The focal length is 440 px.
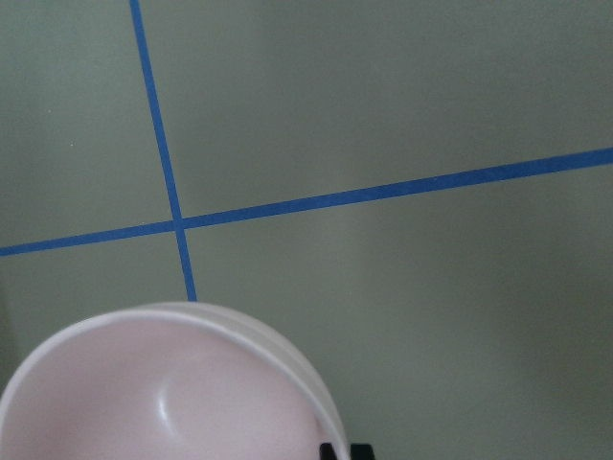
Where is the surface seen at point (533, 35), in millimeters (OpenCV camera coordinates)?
(145, -123, 282)

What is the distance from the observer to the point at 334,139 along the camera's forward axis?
33.8 cm

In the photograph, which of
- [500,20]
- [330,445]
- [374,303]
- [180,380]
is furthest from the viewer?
[374,303]

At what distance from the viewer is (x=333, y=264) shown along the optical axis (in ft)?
1.148

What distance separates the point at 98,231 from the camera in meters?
0.439

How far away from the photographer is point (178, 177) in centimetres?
39.5

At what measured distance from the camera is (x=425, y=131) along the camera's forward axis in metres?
0.313

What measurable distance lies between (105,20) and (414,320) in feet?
1.243

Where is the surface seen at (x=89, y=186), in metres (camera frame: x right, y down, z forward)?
(-0.214, -0.042, 0.436)

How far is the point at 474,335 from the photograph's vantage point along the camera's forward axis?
1.039ft

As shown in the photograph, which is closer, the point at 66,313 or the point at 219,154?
the point at 219,154

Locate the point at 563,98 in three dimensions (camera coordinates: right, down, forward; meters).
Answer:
(0.163, -0.083, 0.280)

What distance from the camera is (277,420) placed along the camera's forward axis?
194 mm

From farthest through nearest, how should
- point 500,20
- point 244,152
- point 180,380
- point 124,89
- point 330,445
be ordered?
point 124,89
point 244,152
point 500,20
point 180,380
point 330,445

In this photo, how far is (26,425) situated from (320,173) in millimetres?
243

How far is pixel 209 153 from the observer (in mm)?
380

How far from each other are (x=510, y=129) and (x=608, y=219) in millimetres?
83

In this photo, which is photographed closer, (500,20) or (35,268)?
(500,20)

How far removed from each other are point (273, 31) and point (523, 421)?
0.343 metres

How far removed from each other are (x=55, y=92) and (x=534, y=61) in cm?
42.7

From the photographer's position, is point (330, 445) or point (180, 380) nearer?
point (330, 445)

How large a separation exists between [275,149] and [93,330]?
0.220 m

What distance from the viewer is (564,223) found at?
28.7cm
